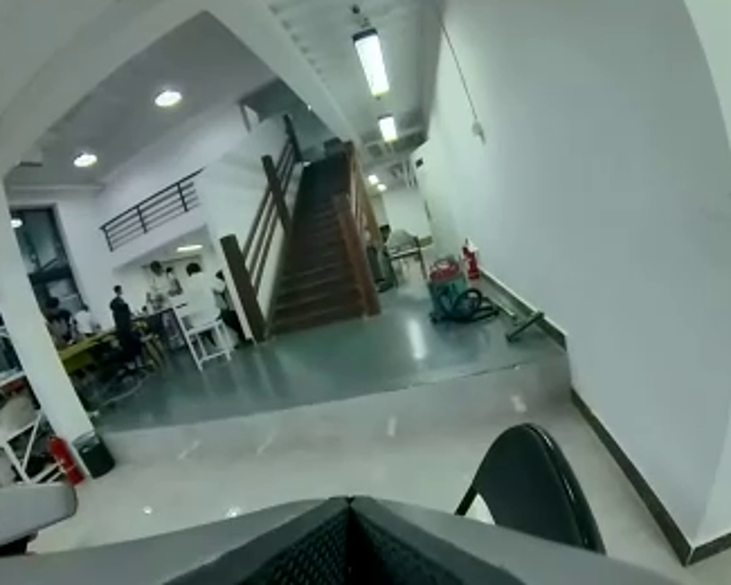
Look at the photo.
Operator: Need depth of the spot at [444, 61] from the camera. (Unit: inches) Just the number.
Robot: 102.1
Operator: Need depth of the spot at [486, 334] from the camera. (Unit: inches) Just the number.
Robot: 84.7
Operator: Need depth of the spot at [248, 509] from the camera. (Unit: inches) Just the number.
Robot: 56.6
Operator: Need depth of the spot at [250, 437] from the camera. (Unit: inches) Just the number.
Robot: 76.8
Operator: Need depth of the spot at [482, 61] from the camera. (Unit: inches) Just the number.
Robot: 67.6
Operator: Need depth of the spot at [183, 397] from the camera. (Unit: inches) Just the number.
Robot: 103.5
